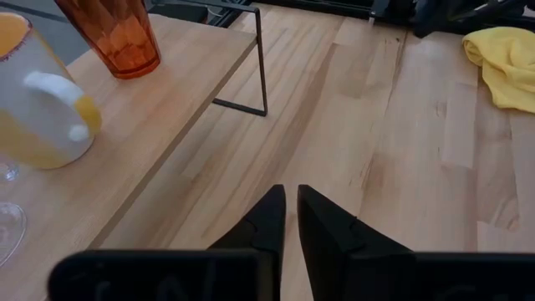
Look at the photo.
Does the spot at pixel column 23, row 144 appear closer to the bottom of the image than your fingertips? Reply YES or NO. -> NO
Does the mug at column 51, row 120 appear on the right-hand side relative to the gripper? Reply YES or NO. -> NO
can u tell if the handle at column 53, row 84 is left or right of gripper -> left
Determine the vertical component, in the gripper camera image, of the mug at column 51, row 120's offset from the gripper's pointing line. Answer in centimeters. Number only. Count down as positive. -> -1.1
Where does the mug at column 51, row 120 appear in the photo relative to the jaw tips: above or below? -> above
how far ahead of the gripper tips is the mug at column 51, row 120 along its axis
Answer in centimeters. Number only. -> 9.5
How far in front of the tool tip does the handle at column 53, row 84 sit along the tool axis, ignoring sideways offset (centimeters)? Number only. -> 8.1
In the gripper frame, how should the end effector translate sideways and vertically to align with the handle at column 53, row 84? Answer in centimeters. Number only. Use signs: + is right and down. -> -15.0, -3.8
